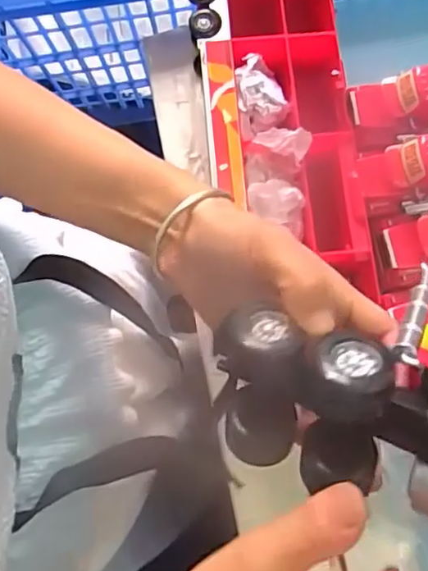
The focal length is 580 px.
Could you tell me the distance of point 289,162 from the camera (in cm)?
59.1

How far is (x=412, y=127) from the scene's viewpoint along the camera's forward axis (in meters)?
0.595

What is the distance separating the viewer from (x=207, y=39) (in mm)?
589

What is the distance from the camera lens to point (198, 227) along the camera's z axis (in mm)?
295

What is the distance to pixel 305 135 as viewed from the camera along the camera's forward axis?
0.566m

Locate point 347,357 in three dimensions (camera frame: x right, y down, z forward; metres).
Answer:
(0.055, 0.026, 0.248)

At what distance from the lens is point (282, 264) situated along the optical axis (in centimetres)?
25.4

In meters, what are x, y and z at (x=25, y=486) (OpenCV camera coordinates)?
(-0.108, 0.110, 0.372)

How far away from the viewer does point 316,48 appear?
60.9 cm

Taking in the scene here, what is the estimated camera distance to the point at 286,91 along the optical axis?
2.065ft

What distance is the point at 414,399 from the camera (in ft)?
0.827

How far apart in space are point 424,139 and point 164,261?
14.36 inches

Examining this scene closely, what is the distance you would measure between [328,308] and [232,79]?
397 millimetres

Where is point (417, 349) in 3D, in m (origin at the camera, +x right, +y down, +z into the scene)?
(0.087, 0.025, 0.258)
